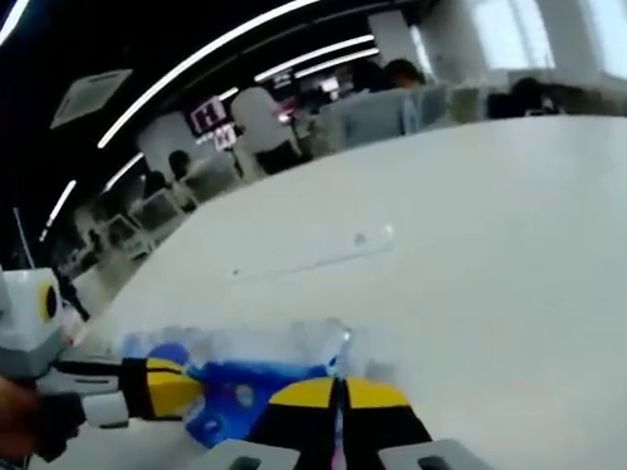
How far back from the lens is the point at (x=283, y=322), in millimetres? 267 millimeters
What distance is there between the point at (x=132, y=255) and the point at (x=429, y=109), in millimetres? 3055 millimeters
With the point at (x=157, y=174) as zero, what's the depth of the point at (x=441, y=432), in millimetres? -1890 millimeters
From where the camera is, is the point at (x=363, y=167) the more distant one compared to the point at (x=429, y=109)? no
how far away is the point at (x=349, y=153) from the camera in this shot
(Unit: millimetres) 795 millimeters
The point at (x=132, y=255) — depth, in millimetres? 2416 millimeters
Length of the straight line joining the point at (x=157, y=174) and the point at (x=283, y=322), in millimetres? 2286 millimeters
